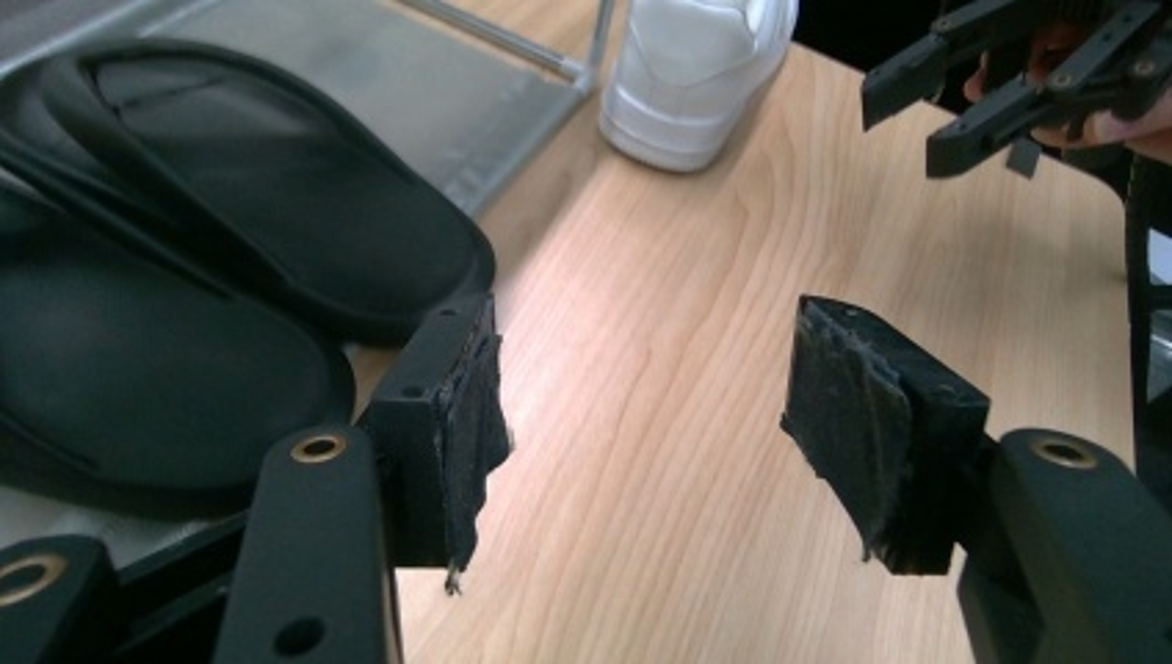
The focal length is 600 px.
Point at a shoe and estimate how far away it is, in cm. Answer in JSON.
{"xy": [706, 48], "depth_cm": 31.5}
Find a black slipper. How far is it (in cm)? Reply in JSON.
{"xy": [172, 136], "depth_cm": 28.3}
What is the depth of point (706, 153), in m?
0.365
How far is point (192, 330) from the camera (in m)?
0.232
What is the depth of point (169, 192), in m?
0.255
